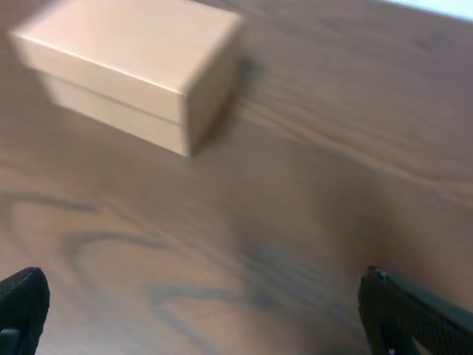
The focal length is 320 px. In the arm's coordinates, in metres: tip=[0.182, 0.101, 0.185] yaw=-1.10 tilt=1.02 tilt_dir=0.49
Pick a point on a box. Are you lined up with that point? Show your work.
Box: pixel (132, 59)
Where the gripper would land if lowered vertically: (207, 353)
Gap right in the image ≈ -0.067 m
Gap up in the image ≈ 0.232 m
Image right, in the arm's axes = (cos(yaw), sin(yaw)) = (cos(-1.10), sin(-1.10)) = (0.454, -0.891)
Image up, in the arm's axes = (-sin(yaw), cos(yaw)) = (0.891, 0.454)
Move = gap right × image right + gap up × image up = -0.067 × (0.454, -0.891) + 0.232 × (0.891, 0.454) = (0.176, 0.165) m
Target = tip + move = (0.182, 0.101) + (0.176, 0.165) = (0.358, 0.266) m
Distance to move = √(0.176² + 0.165²) = 0.241 m
Lined up (within 0.02 m)? 0.241 ≥ 0.02, so no
